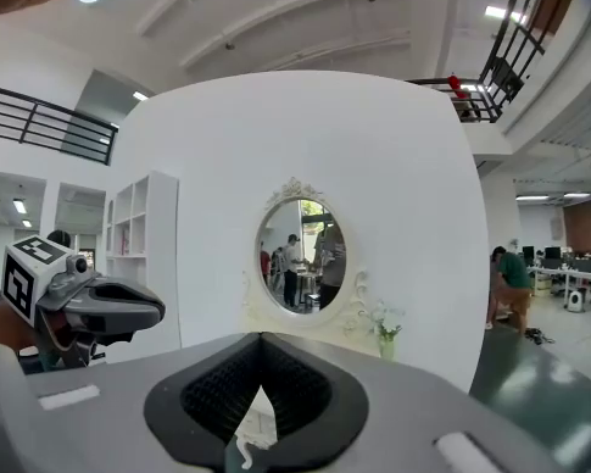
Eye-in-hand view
Question: How far is the spot at (243, 178) from where the picture was taken (inches)?
Answer: 40.6 inches

Question: I'd like to know the distance between the spot at (194, 201) and the spot at (233, 131). (Unit: inches)
Answer: 22.6 inches

Question: Identify the one closer to the camera: the spot at (206, 176) or the spot at (133, 152).
Answer: the spot at (206, 176)

Question: Looking at this photo, what's the depth of the spot at (274, 122) (inches)?
Answer: 39.4 inches

Question: Compute the depth of the spot at (194, 201) in camera coordinates. (Unit: inches)
Answer: 46.3 inches

